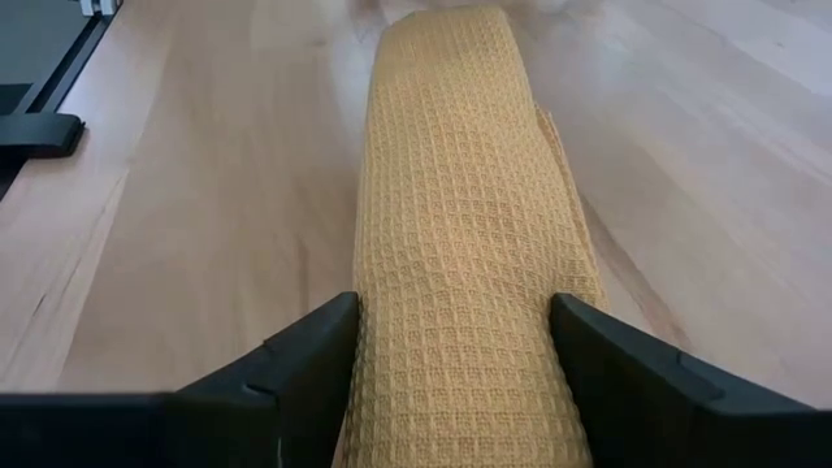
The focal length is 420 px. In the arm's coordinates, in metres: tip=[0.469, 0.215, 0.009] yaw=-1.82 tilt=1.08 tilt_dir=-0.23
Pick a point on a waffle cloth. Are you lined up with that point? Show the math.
Waffle cloth: at (472, 242)
Where the gripper would land if lowered straight down: (457, 307)
Offset right in the image ≈ 0.004 m
Offset up in the image ≈ 0.012 m
Image right, in the arm's axes = (cos(yaw), sin(yaw)) = (cos(-1.82), sin(-1.82)) = (-0.247, -0.969)
Image up, in the arm's axes = (-sin(yaw), cos(yaw)) = (0.969, -0.247)
Move = offset right × image right + offset up × image up = 0.004 × (-0.247, -0.969) + 0.012 × (0.969, -0.247) = (0.011, -0.007) m
Goal = tip + move = (0.469, 0.215) + (0.011, -0.007) = (0.480, 0.208) m
Length of the move = √(0.011² + (-0.007)²) = 0.013 m
Lined up (within 0.02 m)? 0.013 < 0.02, so yes
